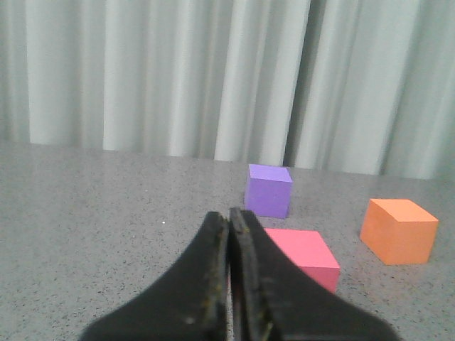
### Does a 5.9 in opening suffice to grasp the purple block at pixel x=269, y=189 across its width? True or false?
true

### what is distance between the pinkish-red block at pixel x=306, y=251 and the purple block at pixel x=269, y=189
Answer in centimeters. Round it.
18

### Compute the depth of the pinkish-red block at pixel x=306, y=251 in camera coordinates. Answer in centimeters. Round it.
33

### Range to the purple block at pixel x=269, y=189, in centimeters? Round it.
50

